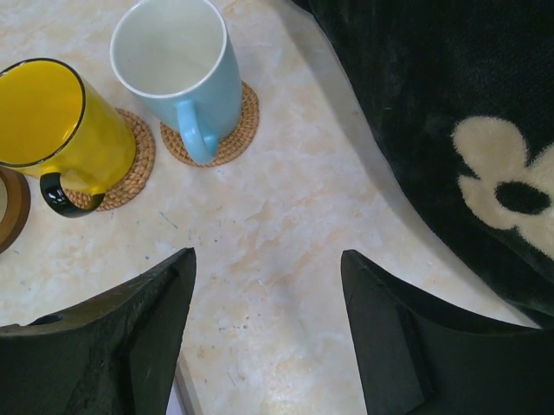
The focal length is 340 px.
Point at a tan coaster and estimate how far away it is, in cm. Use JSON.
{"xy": [237, 142], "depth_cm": 31.9}
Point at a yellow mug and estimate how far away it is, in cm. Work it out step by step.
Position in the image: (93, 150)
Edges: (21, 172), (92, 88)
Span in pixels = √((92 - 21)² + (172 - 88)²) = 110 px
Physical span ≈ 7.9 cm
Distance = focal length · physical span / span in pixels = 340 · 7.9 / 110 = 24.4 cm
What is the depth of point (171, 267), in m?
0.118
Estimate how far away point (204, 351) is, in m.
0.285
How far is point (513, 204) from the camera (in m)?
0.183
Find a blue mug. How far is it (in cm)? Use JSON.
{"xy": [171, 54], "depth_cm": 27.5}
